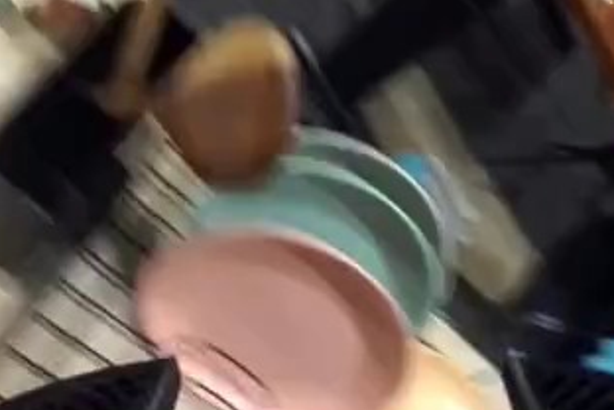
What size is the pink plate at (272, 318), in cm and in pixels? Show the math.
Physical size ≈ 16.9 cm
Edge pixels: (163, 248), (388, 398)
Size in pixels = sqrt((388 - 163)^2 + (398 - 248)^2) = 270 px
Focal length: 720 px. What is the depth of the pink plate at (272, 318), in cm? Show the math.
Depth = focal length * physical size / size in pixels = 720 * 16.9 / 270 = 45.1 cm
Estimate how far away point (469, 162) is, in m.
2.26
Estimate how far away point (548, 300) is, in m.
2.33
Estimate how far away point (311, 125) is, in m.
1.92
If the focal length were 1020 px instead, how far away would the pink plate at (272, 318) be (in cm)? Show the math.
Depth = focal length * physical size / size in pixels = 1020 * 16.9 / 270 = 63.8 cm
